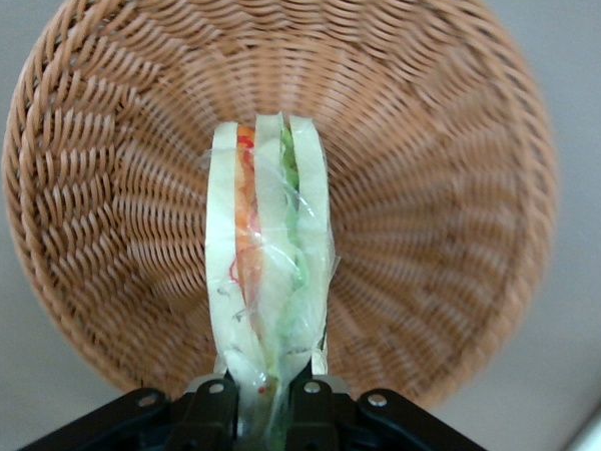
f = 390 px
What's the camera's distance to the sandwich? No need to be exact. Use a full sentence.
The sandwich appears at a camera distance of 134 mm.
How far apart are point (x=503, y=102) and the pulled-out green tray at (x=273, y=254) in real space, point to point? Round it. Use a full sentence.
The camera can't see the pulled-out green tray from here.
How far away does the basket at (x=443, y=188) sit from the point where this was shot? No need to be exact. Use a full sentence.
Looking through the camera, the basket at (x=443, y=188) is about 237 mm away.
the depth at point (x=255, y=287)? No need to be exact. Use a full sentence.
The camera sees point (x=255, y=287) at a depth of 134 mm.
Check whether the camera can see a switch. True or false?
false
